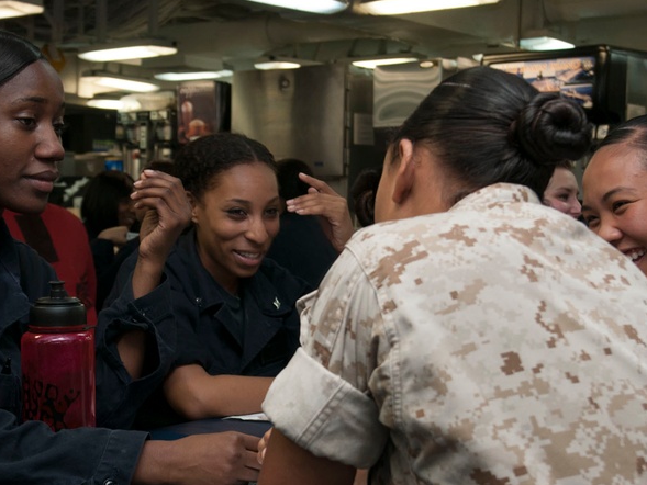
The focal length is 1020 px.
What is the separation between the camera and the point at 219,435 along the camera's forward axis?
1754 millimetres

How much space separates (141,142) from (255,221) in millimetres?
7506

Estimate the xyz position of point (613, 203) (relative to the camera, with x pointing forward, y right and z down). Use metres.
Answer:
(2.26, 0.64, -0.09)

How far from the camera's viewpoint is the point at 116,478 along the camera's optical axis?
1.62 metres

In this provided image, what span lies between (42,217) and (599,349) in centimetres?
343

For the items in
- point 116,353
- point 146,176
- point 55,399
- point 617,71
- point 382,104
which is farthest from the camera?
point 382,104

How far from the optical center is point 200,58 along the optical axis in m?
11.8

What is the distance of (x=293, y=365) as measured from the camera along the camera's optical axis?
127 centimetres

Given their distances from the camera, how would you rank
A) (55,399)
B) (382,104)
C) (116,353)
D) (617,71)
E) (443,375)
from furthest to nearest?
1. (382,104)
2. (617,71)
3. (116,353)
4. (55,399)
5. (443,375)

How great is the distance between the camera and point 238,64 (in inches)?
469

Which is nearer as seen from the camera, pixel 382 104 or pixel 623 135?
pixel 623 135

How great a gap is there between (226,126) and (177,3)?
1345mm

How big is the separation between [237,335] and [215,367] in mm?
158

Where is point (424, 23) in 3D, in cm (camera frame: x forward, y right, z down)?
(943, 92, -201)

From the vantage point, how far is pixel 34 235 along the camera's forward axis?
13.5 feet

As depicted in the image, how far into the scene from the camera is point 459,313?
3.96ft

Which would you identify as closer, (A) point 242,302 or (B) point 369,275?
(B) point 369,275

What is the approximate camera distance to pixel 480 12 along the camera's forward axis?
9.88m

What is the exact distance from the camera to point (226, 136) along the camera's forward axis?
3296 millimetres

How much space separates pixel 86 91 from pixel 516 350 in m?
12.7

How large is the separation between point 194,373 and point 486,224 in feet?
4.67

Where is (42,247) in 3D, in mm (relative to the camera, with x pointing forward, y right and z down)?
(4139, -1153, 20)

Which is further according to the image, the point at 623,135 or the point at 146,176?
the point at 146,176
